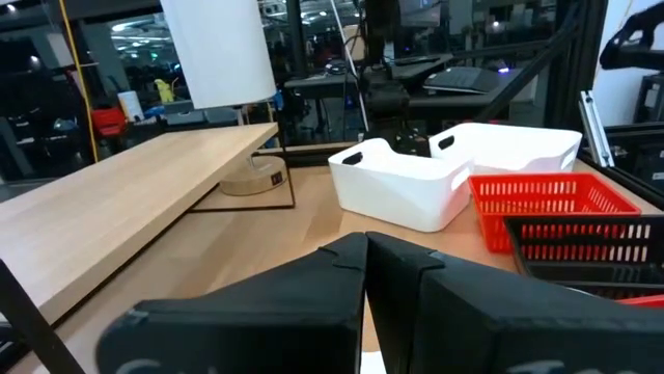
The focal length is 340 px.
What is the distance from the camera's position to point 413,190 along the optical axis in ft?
1.503

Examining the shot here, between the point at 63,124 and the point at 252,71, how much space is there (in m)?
2.933

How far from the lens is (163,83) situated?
2724mm

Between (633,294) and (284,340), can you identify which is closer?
(284,340)

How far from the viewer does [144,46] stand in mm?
2656

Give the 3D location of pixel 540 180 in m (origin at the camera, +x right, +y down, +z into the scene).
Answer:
(0.284, -0.015, 0.463)

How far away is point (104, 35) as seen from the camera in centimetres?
262.0

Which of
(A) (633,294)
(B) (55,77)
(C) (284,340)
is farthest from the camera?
(B) (55,77)

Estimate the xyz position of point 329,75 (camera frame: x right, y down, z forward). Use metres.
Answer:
(-0.023, -0.471, 1.364)

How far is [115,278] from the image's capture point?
1.535ft

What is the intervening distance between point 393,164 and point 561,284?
1.138 ft

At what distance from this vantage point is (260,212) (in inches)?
24.70

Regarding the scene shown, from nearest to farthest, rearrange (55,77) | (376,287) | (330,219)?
(376,287)
(330,219)
(55,77)

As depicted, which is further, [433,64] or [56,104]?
[56,104]

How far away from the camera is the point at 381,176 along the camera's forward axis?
1.588 ft

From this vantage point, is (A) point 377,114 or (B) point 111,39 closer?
(A) point 377,114

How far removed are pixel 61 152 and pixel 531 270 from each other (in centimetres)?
348.4

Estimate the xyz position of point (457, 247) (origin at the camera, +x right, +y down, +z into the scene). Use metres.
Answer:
(0.159, 0.074, 0.438)

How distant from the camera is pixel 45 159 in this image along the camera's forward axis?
109.70 inches

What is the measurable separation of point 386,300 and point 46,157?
3.645m

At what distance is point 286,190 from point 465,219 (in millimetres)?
364

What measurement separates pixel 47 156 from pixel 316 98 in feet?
9.078

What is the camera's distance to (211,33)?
56.4 cm
